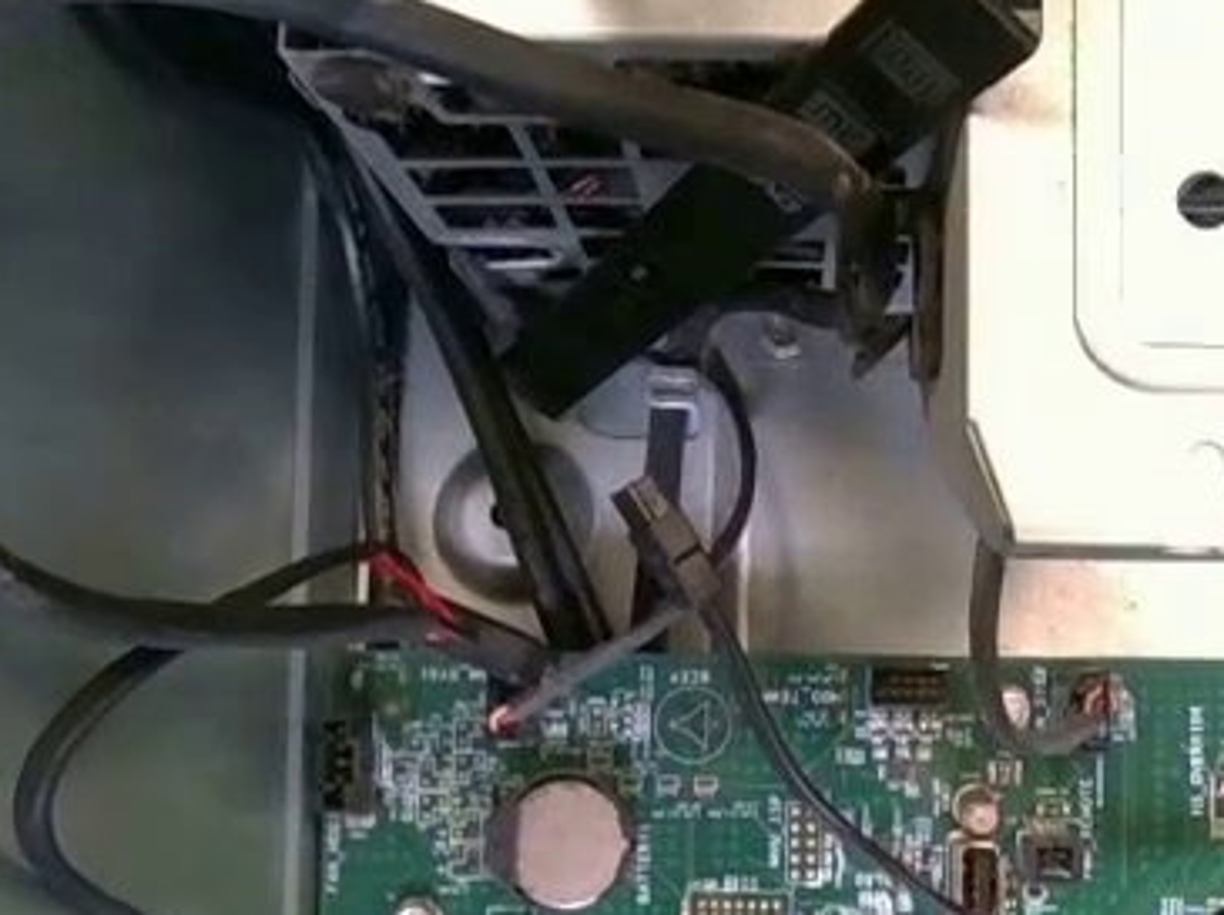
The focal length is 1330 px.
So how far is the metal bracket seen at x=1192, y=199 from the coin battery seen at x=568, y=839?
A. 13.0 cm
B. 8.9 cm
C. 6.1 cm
A. 13.0 cm
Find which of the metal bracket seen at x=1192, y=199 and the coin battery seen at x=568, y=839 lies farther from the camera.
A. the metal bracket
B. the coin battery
B. the coin battery
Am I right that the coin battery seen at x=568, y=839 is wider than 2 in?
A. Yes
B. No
B. No
